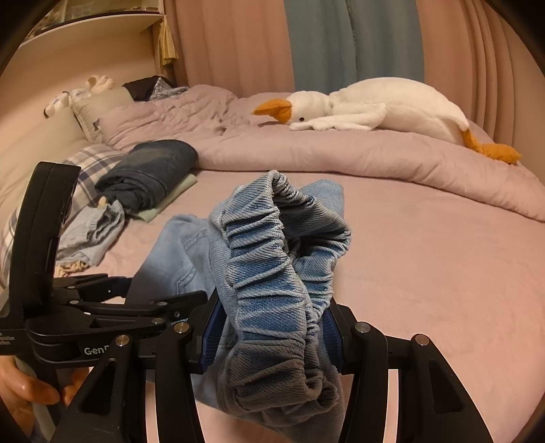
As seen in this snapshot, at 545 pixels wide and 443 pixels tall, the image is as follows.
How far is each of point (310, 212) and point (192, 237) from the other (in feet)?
0.48

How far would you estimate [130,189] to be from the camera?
361 millimetres

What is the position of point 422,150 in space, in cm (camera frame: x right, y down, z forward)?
(33.8, -18.0, 35.6)

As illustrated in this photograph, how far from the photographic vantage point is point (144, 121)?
0.66m

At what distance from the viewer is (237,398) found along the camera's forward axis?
0.07m

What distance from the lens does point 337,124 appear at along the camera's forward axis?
1.574ft

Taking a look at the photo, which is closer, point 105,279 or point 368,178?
point 105,279

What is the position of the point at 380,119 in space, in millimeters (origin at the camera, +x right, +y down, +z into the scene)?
(300, -304, 461)

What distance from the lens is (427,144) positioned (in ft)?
1.20

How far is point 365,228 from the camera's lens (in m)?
0.29

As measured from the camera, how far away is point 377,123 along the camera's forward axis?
1.540ft

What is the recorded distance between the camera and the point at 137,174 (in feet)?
1.20

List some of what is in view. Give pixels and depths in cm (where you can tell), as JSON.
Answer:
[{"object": "bunched elastic waistband", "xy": [272, 259], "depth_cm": 8.4}, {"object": "plaid pillow", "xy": [92, 160]}]

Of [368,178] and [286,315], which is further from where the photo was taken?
[368,178]

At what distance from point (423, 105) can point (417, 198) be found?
0.34 meters

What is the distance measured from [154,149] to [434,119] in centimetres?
76.3

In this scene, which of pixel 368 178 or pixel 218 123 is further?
pixel 218 123

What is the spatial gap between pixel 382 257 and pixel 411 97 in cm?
52.1
